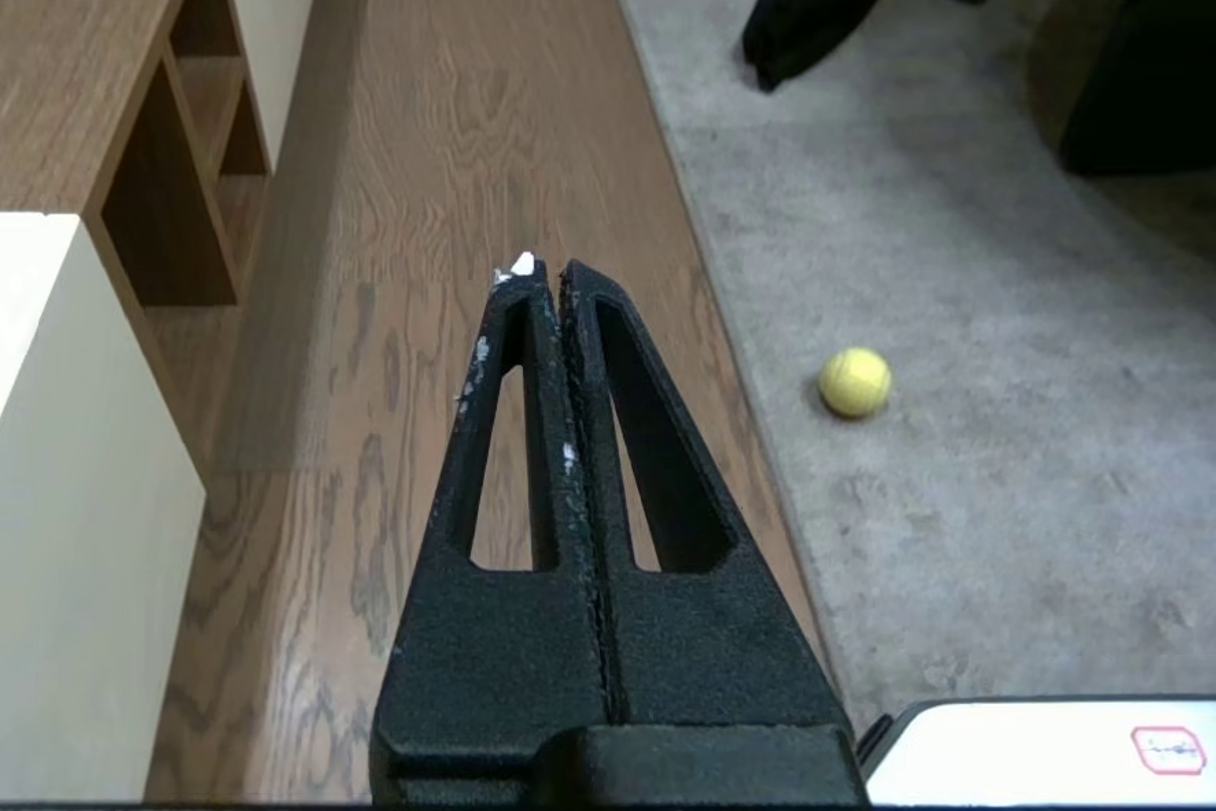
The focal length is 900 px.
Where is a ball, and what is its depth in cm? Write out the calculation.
Position in the image: (852, 375)
Edge pixels: (818, 382), (891, 382)
Span in pixels = 891 - 818 = 73 px
Actual span: about 6.6 cm
Depth = focal length * actual span / span in pixels = 900 * 6.6 / 73 = 81.4 cm
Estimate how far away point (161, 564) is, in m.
0.605
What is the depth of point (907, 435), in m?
0.862
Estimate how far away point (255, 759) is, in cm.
68.7
